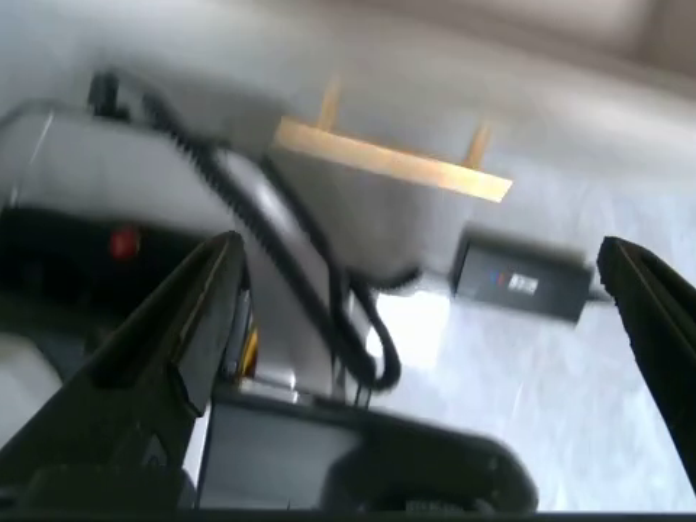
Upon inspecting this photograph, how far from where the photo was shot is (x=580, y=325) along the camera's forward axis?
801mm

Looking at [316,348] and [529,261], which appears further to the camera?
[529,261]

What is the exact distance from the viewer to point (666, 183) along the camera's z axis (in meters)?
0.733

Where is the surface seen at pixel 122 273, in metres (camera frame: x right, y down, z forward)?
(-0.243, 0.013, 0.535)

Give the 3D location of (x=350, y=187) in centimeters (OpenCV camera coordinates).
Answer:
(0.6, -12.0, 77.9)

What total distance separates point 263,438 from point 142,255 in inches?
11.43

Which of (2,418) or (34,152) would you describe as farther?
(34,152)

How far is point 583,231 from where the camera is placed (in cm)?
77.3

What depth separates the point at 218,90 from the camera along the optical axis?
74.6cm

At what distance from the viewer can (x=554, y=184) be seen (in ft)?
2.478

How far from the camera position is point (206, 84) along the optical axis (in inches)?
29.33

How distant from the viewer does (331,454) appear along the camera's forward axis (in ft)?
1.049

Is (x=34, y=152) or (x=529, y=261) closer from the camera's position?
(x=34, y=152)

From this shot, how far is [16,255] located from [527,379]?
775mm

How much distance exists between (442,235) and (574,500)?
58.3 cm

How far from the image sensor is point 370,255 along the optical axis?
810 mm

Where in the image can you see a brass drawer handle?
[392,157]

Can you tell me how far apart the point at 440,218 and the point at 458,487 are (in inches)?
20.99
